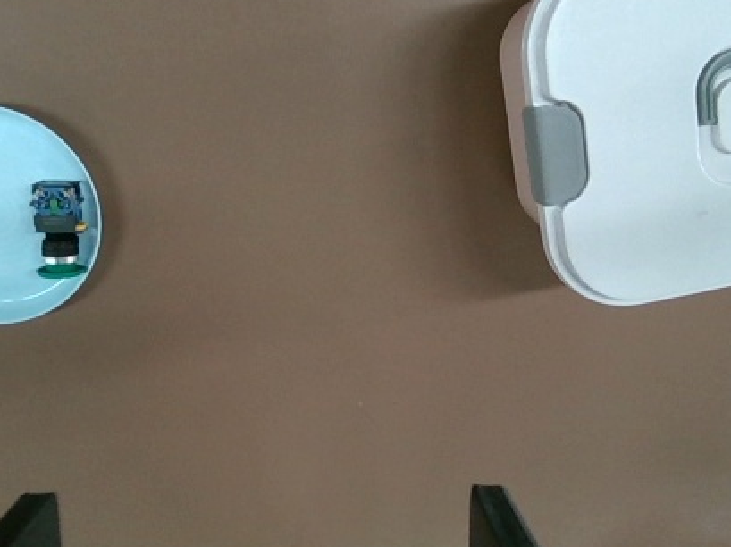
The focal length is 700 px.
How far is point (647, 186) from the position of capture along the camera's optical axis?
45.5 centimetres

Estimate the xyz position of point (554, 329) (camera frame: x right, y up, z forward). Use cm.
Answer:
(17.3, -5.1, 65.6)

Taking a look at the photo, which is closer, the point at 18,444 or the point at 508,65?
the point at 508,65

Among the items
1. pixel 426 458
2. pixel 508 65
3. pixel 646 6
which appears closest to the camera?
pixel 646 6

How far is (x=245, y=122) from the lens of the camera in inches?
21.96

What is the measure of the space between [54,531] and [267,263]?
0.459m

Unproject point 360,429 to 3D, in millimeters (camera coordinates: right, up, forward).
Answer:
(-6, -147, 662)

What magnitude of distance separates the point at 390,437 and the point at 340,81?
0.333 meters

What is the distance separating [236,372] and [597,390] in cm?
34.2

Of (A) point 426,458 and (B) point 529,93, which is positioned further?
(A) point 426,458

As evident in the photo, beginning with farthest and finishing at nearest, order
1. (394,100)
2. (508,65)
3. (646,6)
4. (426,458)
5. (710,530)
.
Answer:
(710,530) → (426,458) → (394,100) → (508,65) → (646,6)

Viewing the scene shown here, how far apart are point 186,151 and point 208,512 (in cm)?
34.9

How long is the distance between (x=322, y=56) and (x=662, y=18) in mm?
249

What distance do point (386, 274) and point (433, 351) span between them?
0.288 feet

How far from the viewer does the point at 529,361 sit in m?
0.663

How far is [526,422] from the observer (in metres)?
0.683

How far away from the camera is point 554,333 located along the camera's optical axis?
65.6 cm

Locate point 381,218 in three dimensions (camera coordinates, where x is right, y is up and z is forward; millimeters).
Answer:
(13, 47, 599)

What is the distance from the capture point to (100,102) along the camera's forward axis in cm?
53.6

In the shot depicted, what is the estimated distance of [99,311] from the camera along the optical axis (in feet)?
1.940

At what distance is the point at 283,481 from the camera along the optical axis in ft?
2.196

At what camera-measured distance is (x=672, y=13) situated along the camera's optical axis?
1.381 feet
